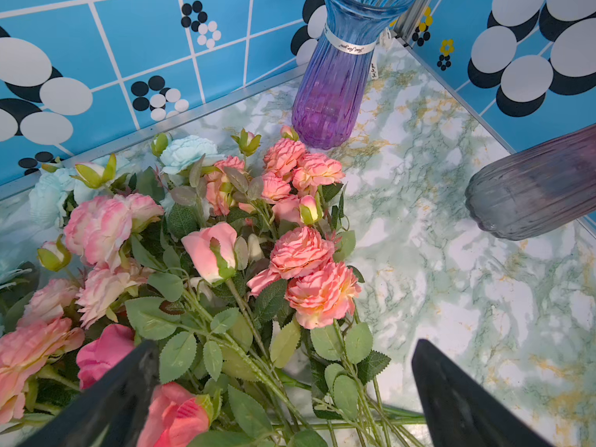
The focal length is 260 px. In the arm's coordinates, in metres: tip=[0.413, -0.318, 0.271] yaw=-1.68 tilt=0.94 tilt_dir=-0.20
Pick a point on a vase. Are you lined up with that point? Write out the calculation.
Vase: at (361, 9)
Spot straight below the gripper: (258, 347)
Gap right in the picture: about 0.081 m
Gap up in the picture: about 0.265 m
Picture right, in the arm's axes = (cos(yaw), sin(yaw)) = (cos(-1.68), sin(-1.68)) = (-0.109, -0.994)
Picture up, in the arm's axes = (-sin(yaw), cos(yaw)) = (0.994, -0.109)
Move = gap right * picture right + gap up * picture up = 0.081 * (-0.109, -0.994) + 0.265 * (0.994, -0.109) = (0.255, -0.109) m
Target = tip + move = (0.413, -0.318) + (0.255, -0.109) = (0.668, -0.427) m
Distance to move = sqrt(0.255^2 + (-0.109)^2) = 0.277 m
Lined up (within 0.02 m)? 0.277 >= 0.02, so no
